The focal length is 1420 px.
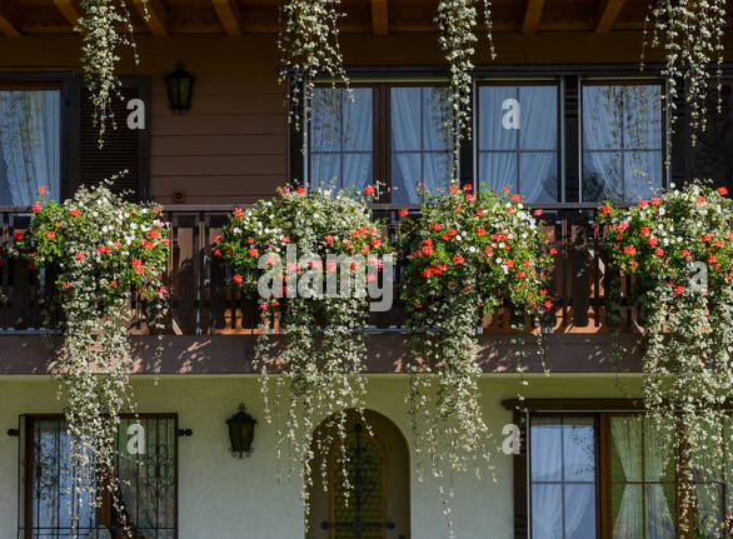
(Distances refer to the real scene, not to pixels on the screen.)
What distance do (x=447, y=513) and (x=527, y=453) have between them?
1144mm

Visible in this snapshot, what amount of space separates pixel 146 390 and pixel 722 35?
19.4 feet

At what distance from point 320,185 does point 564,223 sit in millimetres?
2343

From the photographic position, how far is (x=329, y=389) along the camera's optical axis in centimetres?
1089

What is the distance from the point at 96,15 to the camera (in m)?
11.4

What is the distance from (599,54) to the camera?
12.8 m

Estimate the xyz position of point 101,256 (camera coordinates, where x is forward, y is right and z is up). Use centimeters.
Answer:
(1091, -204, 10)

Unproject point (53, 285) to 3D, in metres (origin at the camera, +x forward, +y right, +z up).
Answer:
(11.26, -2.50, -0.13)

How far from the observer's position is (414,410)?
35.3ft

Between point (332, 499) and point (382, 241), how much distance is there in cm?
276

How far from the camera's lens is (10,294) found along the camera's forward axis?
1126 cm

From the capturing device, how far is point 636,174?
12.7 metres

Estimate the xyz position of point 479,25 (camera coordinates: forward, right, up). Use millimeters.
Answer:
(12681, 997, 2150)

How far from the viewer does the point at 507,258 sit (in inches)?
428

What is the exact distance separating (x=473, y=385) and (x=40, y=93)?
16.1 feet

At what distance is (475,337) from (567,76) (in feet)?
10.0

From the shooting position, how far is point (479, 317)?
11111 mm

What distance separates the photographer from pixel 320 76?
12.8 metres
